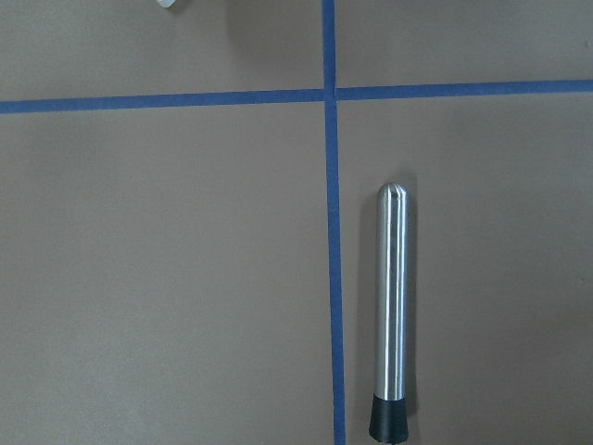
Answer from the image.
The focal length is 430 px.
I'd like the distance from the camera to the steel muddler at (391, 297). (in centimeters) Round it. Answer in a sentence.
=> The depth is 35 cm.
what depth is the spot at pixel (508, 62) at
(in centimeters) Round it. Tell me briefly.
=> Roughly 34 cm from the viewpoint.
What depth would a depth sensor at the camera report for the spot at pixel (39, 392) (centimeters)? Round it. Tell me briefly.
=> About 38 cm from the camera.
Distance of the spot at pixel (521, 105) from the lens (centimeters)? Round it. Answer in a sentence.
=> The camera is 35 cm from the spot at pixel (521, 105).
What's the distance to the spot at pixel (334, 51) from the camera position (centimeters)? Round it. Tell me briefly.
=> 34 cm, roughly.
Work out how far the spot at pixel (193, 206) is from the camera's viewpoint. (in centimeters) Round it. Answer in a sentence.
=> It's about 36 cm away.
